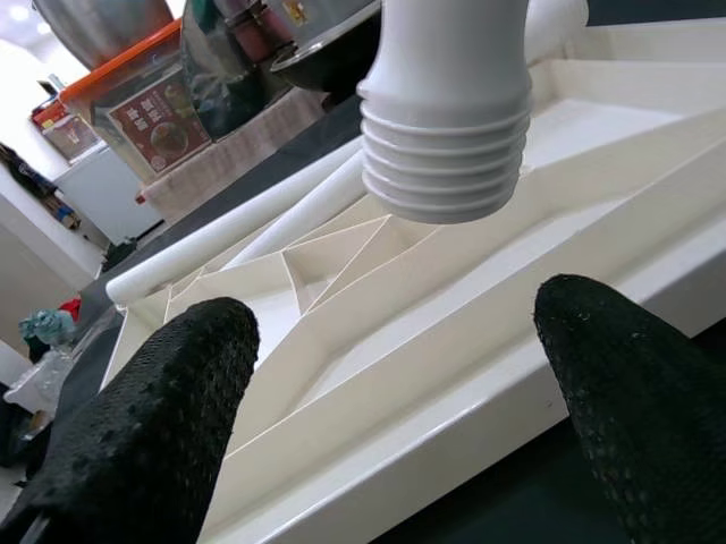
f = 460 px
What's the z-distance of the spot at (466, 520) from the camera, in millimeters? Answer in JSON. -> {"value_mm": 171}
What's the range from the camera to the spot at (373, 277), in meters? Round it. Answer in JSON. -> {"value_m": 0.28}
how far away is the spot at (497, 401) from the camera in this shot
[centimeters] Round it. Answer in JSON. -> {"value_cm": 17}
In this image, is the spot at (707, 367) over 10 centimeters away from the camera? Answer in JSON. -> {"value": false}
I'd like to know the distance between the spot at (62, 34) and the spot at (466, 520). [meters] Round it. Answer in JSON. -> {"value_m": 1.30}
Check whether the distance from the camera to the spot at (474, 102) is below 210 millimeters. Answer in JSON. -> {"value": true}
